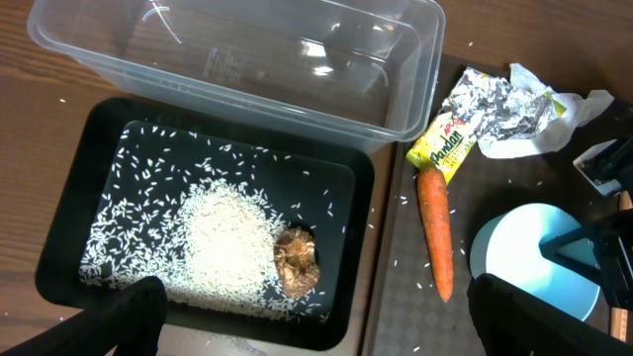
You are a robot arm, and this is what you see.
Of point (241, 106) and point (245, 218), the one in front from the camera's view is point (241, 106).
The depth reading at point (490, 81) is thirteen inches.
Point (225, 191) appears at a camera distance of thirteen inches.
